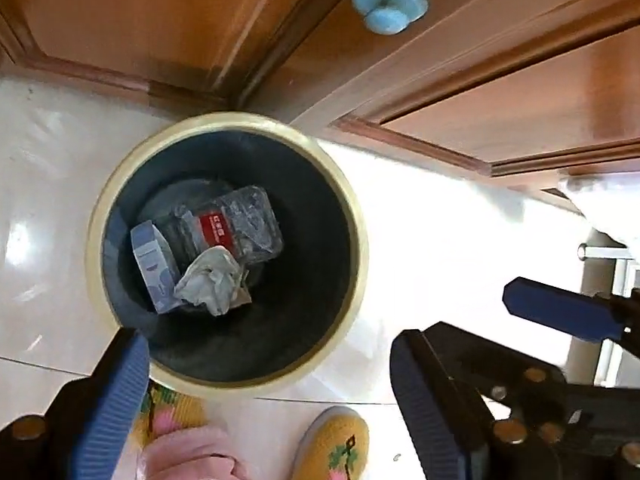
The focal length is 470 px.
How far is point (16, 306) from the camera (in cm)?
54.8
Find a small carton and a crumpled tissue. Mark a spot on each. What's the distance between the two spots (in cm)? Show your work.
Small carton: at (151, 264), depth ≈ 55.5 cm
Crumpled tissue: at (210, 290), depth ≈ 55.5 cm
Difference across the image ≈ 7.9 cm
Depth difference = 55.5 - 55.5 = 0.0 cm
Straight-line distance = sqrt(difference across the image^2 + depth difference^2) = sqrt(7.9^2 + 0.0^2) = 7.9 cm
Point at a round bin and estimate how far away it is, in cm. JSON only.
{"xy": [115, 192], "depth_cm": 36.0}
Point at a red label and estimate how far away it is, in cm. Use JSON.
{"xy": [214, 229], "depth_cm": 56.8}
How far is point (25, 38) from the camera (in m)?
0.38
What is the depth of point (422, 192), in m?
0.70
